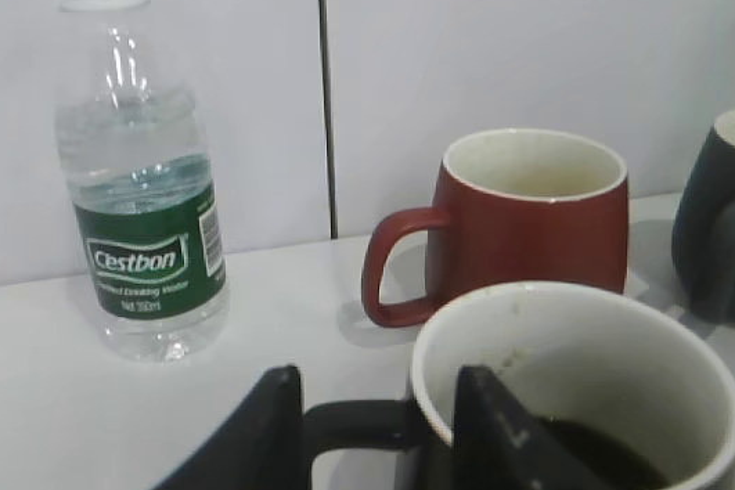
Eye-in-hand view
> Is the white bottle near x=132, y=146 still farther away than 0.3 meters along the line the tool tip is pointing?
no
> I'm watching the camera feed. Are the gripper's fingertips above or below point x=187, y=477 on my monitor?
above
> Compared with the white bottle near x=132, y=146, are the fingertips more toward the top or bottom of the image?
bottom
